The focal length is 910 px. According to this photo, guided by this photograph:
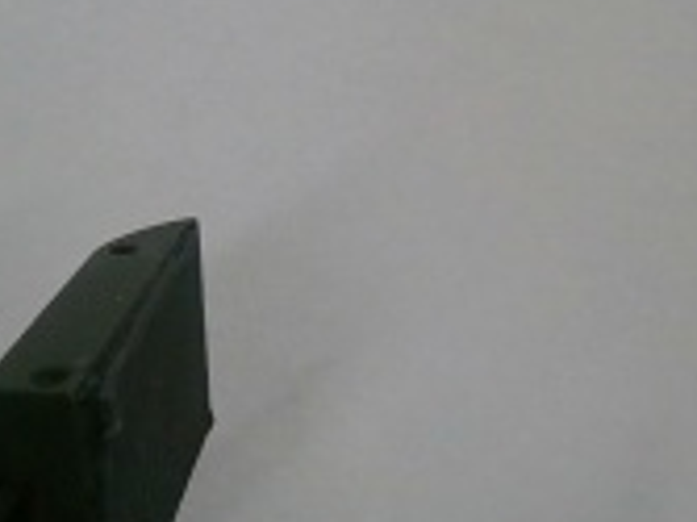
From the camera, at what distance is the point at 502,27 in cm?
22.9

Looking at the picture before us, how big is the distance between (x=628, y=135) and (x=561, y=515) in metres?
0.103

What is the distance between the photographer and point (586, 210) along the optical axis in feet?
0.688

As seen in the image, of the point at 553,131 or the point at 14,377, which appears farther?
the point at 553,131

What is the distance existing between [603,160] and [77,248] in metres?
0.127

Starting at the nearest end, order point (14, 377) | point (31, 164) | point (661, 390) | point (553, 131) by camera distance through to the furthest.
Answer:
point (14, 377) → point (31, 164) → point (661, 390) → point (553, 131)

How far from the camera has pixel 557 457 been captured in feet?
0.578

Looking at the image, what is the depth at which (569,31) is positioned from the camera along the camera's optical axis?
0.238m

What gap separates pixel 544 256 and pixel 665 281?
33mm

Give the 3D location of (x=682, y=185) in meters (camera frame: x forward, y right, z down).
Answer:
(0.227, 0.085, -0.019)

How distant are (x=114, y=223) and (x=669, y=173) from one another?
0.456 ft

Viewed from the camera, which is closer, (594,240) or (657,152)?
(594,240)

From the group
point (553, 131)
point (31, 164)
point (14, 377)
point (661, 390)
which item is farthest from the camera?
point (553, 131)

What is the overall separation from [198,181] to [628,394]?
0.325ft

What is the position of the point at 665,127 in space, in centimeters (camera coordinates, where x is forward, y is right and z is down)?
(23.5, 8.3, -3.5)

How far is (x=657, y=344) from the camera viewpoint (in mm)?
199

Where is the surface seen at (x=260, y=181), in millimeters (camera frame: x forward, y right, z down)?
(180, -17, -16)

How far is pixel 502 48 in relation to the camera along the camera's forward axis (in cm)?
22.5

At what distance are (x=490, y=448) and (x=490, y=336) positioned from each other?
2.4 cm

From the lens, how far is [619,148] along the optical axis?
0.736 feet

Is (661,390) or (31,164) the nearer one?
(31,164)

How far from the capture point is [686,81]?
247 millimetres

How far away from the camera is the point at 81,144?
0.170m
